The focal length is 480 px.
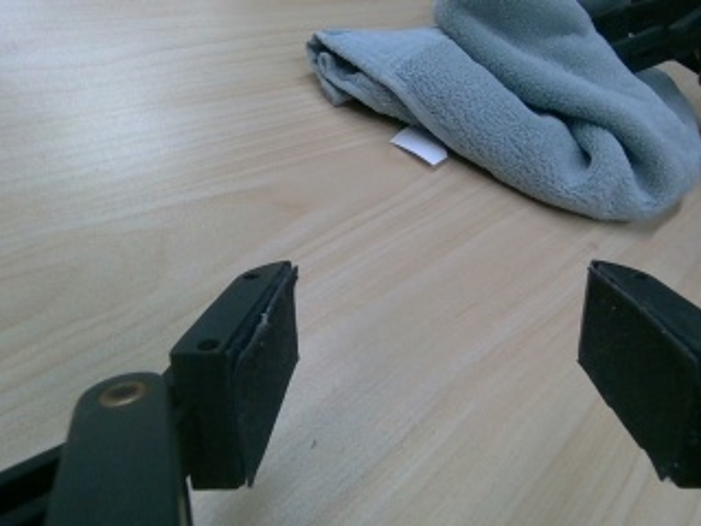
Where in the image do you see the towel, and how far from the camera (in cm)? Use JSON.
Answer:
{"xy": [542, 99], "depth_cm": 25.4}

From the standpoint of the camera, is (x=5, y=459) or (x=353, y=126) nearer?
(x=5, y=459)

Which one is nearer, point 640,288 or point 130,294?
point 640,288

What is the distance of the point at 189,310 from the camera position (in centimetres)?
16.3

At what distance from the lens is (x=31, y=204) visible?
0.175 meters

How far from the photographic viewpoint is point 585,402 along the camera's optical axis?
0.579ft

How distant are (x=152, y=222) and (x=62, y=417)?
0.075 meters

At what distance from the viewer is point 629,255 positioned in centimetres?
24.6

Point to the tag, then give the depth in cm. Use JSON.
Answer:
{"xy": [419, 143], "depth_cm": 25.8}

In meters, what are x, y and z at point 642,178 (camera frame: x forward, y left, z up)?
(0.253, -0.165, 0.048)

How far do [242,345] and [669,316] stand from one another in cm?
6.9

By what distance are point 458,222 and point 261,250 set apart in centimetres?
9.7

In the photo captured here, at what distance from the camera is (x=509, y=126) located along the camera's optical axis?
0.798 ft

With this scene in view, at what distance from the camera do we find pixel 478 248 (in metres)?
0.218

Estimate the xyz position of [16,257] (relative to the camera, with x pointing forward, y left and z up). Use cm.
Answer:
(16.0, 10.6, 0.2)

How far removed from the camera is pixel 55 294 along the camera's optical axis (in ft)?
0.510

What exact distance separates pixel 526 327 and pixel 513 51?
0.161 metres

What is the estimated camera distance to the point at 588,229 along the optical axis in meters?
0.251

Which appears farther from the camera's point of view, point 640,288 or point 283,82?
point 283,82
